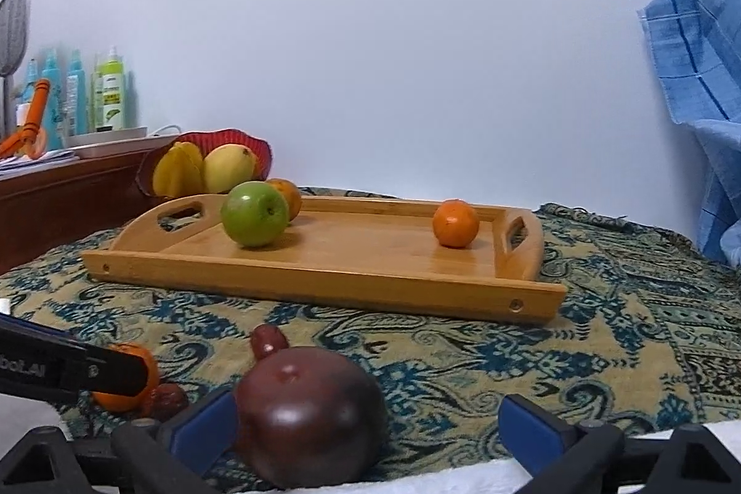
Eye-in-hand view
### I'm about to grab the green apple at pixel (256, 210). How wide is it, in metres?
I'd estimate 0.058m.

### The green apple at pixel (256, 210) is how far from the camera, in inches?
Estimated at 14.9in.

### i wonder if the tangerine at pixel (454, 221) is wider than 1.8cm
Yes.

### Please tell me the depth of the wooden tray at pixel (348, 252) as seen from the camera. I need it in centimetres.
Depth: 39.6cm.

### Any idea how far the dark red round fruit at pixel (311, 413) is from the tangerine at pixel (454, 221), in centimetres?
That's roughly 26.8cm.

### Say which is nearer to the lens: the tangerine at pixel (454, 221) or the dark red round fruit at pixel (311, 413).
Looks like the dark red round fruit.

